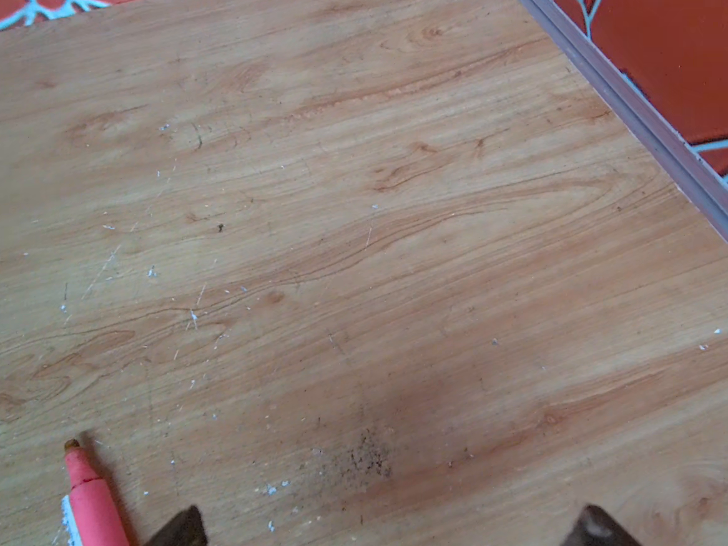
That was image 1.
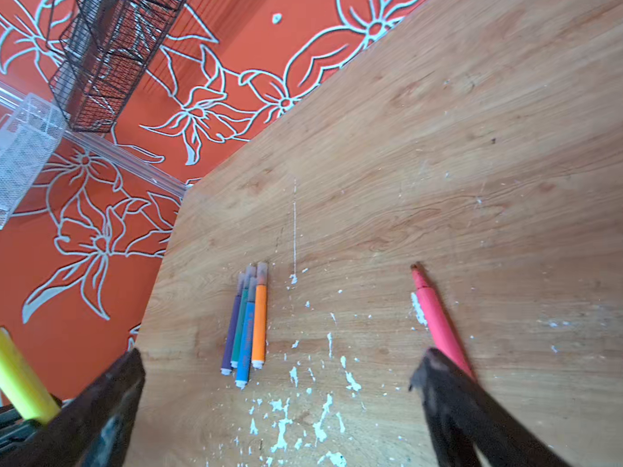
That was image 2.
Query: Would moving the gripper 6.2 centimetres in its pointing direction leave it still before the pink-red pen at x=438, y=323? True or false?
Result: True.
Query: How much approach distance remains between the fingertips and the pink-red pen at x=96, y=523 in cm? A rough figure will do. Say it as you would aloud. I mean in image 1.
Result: Six centimetres.
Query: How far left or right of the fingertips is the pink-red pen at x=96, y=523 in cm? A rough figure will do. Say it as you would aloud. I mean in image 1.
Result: Left: thirteen centimetres.
